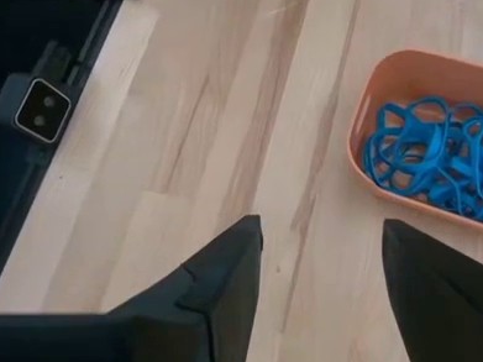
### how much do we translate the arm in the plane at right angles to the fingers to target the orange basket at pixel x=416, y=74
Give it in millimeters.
Slide 85 mm right and 13 mm up.

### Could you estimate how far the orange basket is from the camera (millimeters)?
Estimated at 297 mm.

